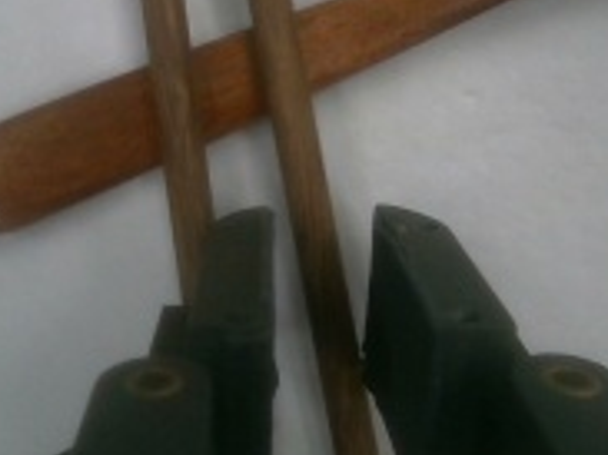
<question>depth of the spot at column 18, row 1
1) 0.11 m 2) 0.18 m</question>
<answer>1</answer>
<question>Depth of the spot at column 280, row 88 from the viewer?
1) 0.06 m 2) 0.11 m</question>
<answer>2</answer>
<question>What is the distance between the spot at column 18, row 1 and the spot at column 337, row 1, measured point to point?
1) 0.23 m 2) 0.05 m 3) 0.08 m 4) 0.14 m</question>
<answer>2</answer>
